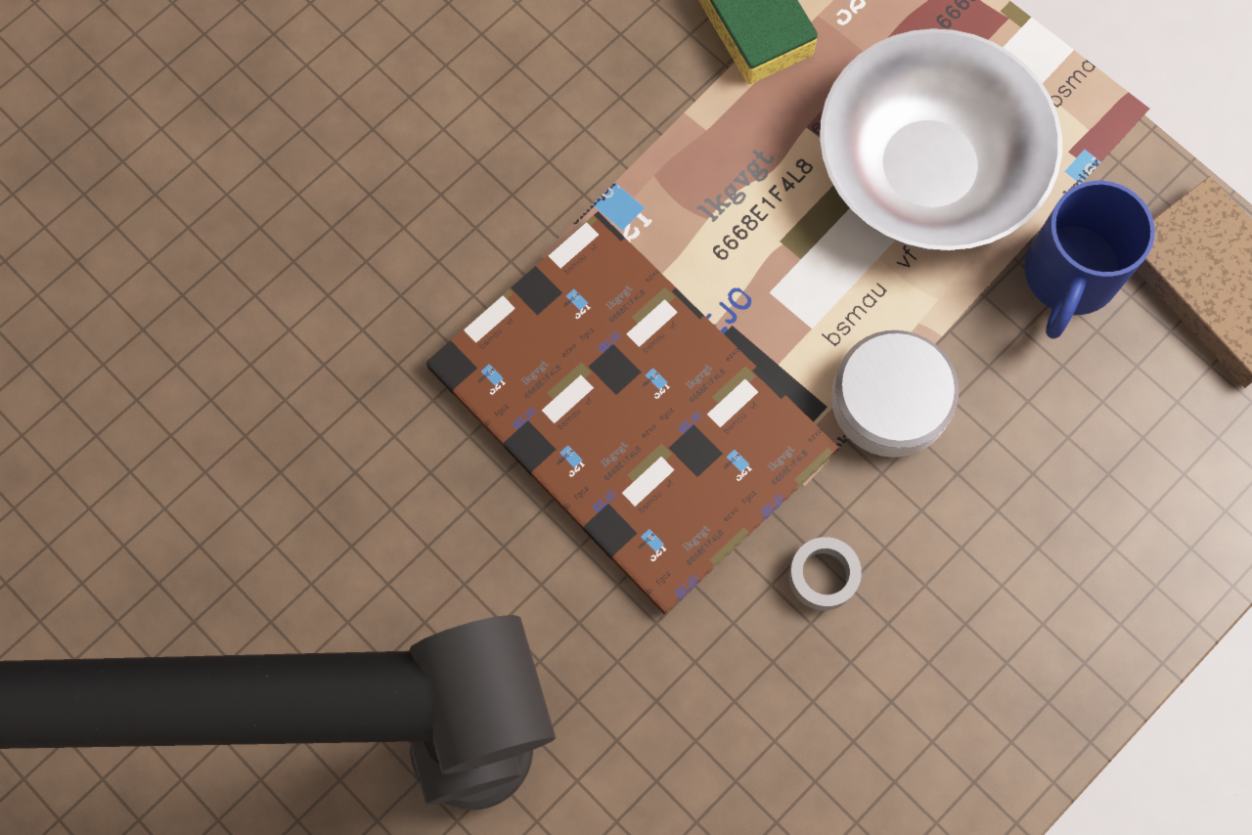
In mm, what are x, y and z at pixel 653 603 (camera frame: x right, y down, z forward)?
(19, 128, 1102)

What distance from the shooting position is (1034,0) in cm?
215.1

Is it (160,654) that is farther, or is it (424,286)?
(424,286)

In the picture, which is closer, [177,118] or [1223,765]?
[177,118]

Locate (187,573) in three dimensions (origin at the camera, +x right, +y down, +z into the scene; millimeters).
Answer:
(-303, 108, 1111)

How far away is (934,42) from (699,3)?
182 millimetres

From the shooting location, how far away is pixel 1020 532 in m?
1.116

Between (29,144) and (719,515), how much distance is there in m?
0.585

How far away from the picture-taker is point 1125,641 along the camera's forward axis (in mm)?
1095

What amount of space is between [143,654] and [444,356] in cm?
29.0

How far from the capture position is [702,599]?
43.47 inches

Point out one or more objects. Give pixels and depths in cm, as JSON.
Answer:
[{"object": "mug", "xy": [1095, 241], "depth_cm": 117.0}]

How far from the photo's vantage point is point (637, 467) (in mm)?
1113

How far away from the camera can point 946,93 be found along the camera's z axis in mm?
1194

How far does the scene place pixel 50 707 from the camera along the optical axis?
82.8 centimetres

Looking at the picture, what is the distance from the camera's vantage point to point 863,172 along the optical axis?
1.180 meters

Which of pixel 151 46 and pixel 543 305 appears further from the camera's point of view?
pixel 151 46

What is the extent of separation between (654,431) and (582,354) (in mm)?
76
